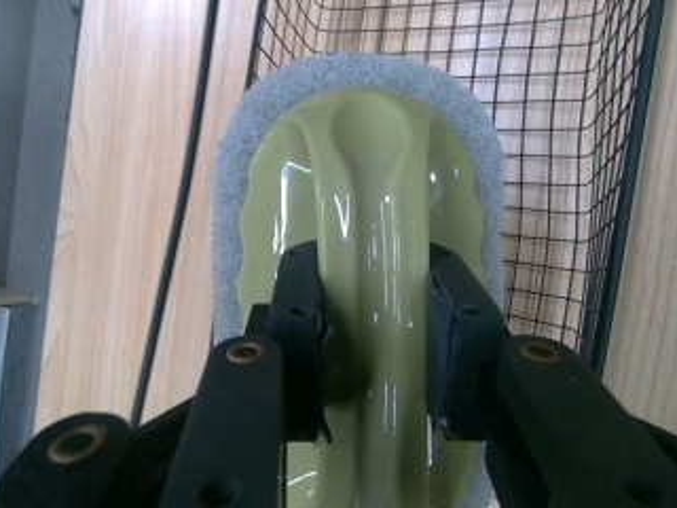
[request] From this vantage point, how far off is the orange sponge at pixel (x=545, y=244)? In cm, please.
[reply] I'd need a view that shows the orange sponge, and this one doesn't.
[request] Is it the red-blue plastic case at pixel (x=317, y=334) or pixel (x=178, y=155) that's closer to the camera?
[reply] No red-blue plastic case in view, so I can't say.
